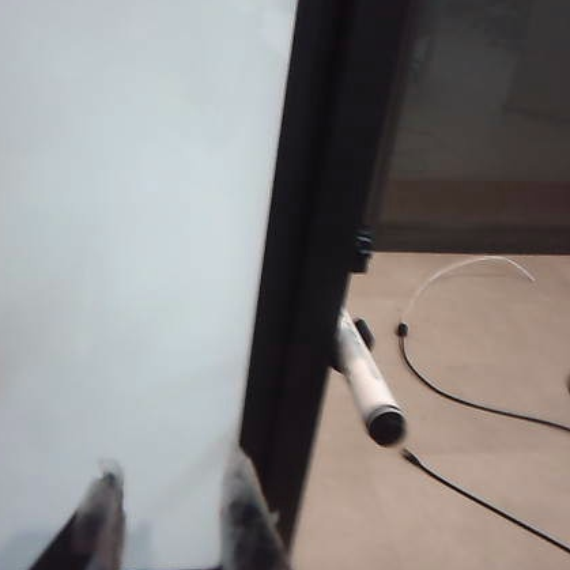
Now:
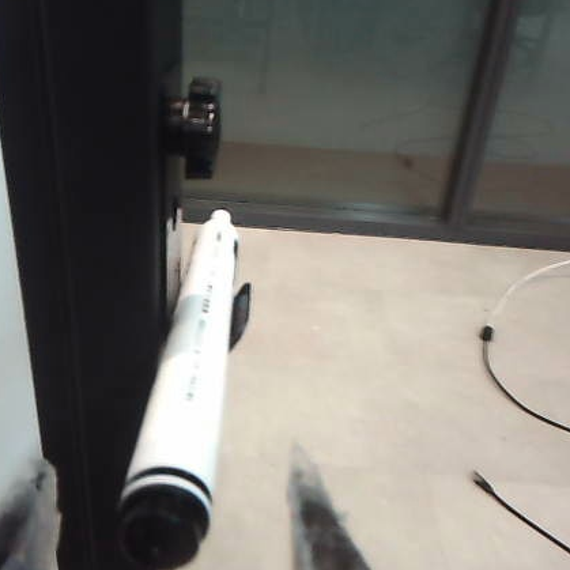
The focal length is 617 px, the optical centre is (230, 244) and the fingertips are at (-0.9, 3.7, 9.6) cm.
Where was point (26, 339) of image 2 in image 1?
[248, 360]
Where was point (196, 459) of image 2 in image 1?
[395, 400]
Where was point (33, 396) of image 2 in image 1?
[242, 396]
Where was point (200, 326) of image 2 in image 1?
[358, 343]
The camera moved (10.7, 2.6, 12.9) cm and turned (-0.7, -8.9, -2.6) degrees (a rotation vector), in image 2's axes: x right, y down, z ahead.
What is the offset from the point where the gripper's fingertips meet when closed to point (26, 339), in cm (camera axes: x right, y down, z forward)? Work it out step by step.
In image 1: (248, 360)
Lens distortion: small
Without the rotation = (248, 360) rotated by (0.7, 8.9, 2.6) degrees = (340, 357)
Parallax in x = 340 − 26 = 314 px
Pixels from centre = 340 − 230 = 110 px
Depth = (focal length × move right − pixels from centre × move ahead) / parallax = (617 × 10.7 − 110 × 12.9) / 314 = (6601.9 − 1419) / 314 = 5182.9 / 314 = 16.5 cm
Right of the camera = (x − centre x) × depth / focal length = (26 − 230) × 16.5 / 617 = -5.5 cm
Down from the camera = (y − centre y) × depth / focal length = (339 − 244) × 16.5 / 617 = 2.5 cm
Offset = (right, down, depth) − fingertips = (-5.5, 2.5, 16.5) − (-0.9, 3.7, 9.6) = (-4.6, -1.2, 6.9) cm
If I closed now, would that point be between the fingertips? no
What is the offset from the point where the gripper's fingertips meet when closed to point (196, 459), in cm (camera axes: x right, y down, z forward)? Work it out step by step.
In image 1: (395, 400)
Lens distortion: small
Without the rotation = (395, 400) rotated by (0.7, 8.9, 2.6) degrees = (495, 410)
Parallax in x = 495 − 196 = 299 px
Pixels from centre = 495 − 230 = 265 px
Depth = (focal length × move right − pixels from centre × move ahead) / parallax = (617 × 10.7 − 265 × 12.9) / 299 = (6601.9 − 3418.5) / 299 = 3183.4 / 299 = 10.6 cm
Right of the camera = (x − centre x) × depth / focal length = (196 − 230) × 10.6 / 617 = -0.6 cm
Down from the camera = (y − centre y) × depth / focal length = (459 − 244) × 10.6 / 617 = 3.7 cm
Offset = (right, down, depth) − fingertips = (-0.6, 3.7, 10.6) − (-0.9, 3.7, 9.6) = (0.3, 0.0, 1.0) cm
If I closed now, would that point be between the fingertips? maybe
